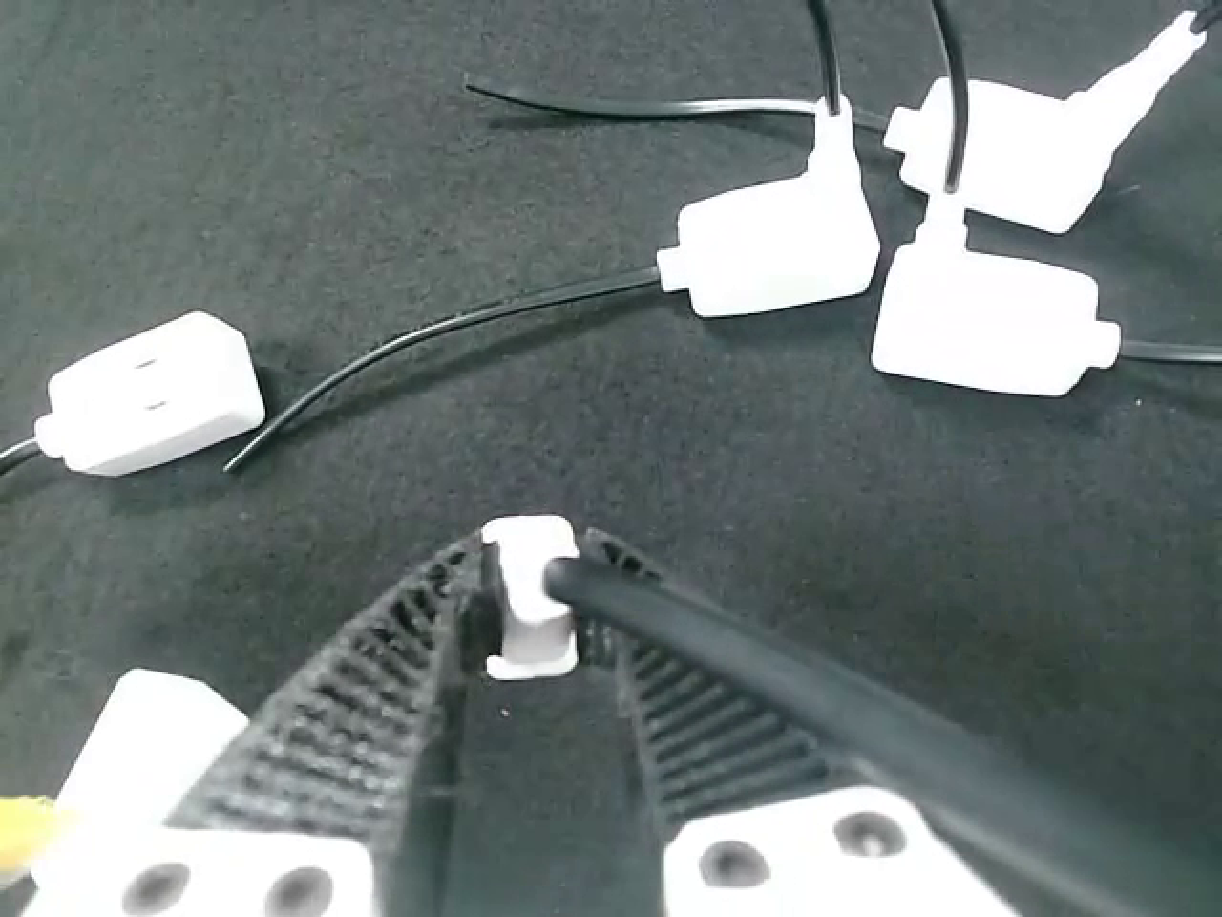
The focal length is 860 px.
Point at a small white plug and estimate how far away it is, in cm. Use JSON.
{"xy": [520, 608], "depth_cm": 12.4}
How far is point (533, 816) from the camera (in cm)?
19.2
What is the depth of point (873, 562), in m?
0.206
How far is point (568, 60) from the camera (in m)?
0.278
